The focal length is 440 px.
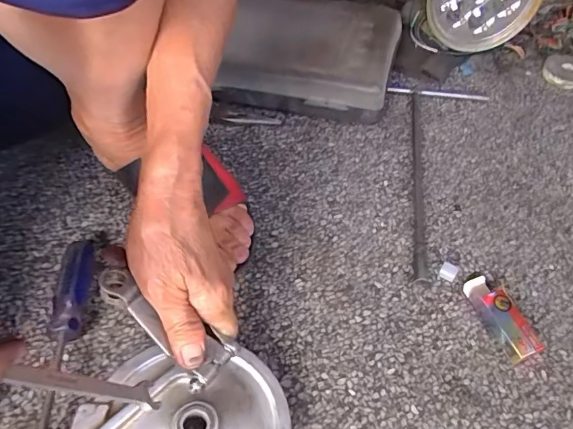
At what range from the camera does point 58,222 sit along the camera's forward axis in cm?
48.0

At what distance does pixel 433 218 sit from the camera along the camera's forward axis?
45.9 centimetres

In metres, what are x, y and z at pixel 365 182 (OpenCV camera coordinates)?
(0.091, -0.036, 0.496)

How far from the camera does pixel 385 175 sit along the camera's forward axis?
503 mm

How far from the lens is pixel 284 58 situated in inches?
22.42

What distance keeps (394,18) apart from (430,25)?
0.10 m

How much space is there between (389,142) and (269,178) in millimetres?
154

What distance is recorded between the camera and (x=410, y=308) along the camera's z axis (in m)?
0.39

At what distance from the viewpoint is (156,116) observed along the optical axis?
312 millimetres

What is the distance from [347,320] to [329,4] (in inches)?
18.14

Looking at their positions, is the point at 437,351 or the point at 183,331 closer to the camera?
the point at 183,331

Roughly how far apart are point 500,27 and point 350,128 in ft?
0.88

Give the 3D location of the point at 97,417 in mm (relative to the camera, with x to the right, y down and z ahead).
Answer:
(-119, 131, 293)

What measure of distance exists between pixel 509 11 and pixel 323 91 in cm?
30.4

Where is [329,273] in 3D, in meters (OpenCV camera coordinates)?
(0.043, 0.057, 0.423)

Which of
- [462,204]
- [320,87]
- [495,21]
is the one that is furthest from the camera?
[495,21]

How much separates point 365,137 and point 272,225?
17.4cm

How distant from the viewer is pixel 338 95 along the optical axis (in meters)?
0.52

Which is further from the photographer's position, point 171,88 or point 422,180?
point 422,180

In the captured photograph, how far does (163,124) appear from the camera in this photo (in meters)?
0.30

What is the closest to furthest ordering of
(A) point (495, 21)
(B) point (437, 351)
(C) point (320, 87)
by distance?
(B) point (437, 351), (C) point (320, 87), (A) point (495, 21)

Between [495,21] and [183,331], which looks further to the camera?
[495,21]

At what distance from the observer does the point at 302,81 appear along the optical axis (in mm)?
528
